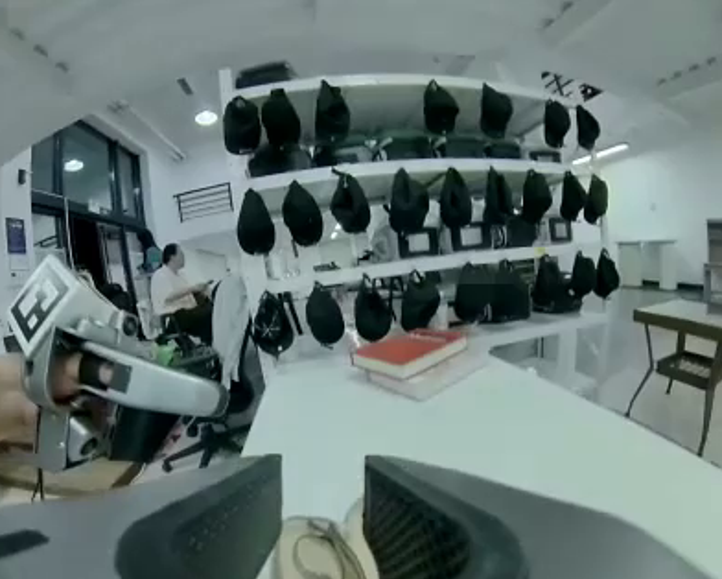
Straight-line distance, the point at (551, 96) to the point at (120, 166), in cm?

688.6

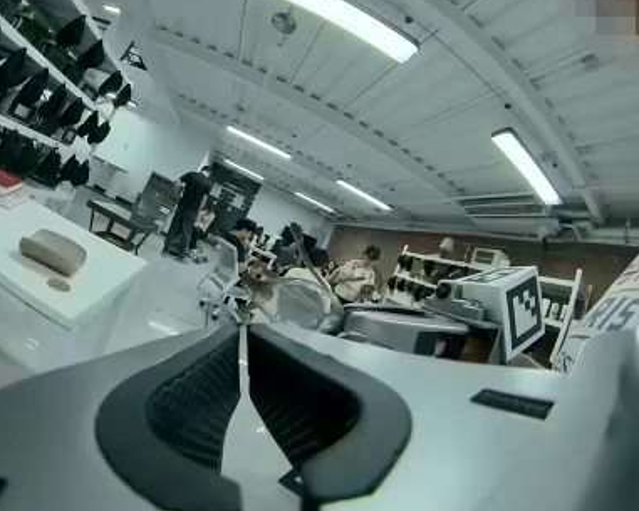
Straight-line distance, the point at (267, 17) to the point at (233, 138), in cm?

255.1

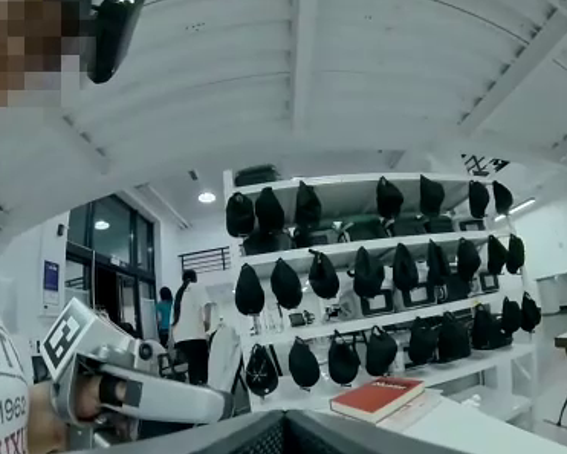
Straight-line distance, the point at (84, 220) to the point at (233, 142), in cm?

406.3

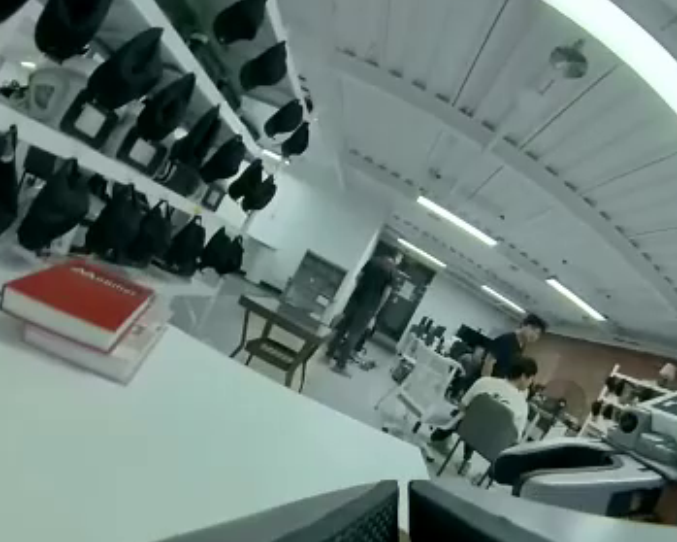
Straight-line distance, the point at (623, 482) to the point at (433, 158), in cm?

374.3

